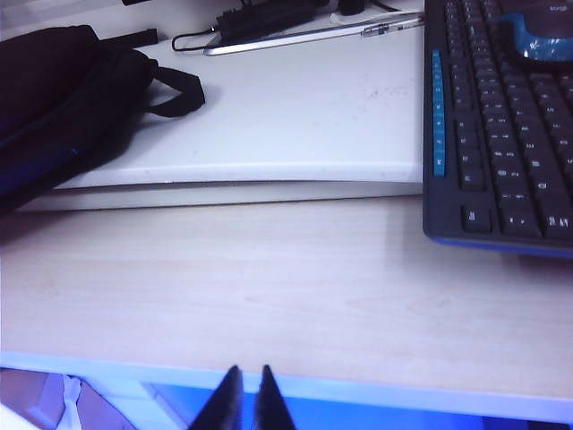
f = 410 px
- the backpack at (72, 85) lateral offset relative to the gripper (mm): 215 left
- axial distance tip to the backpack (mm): 345
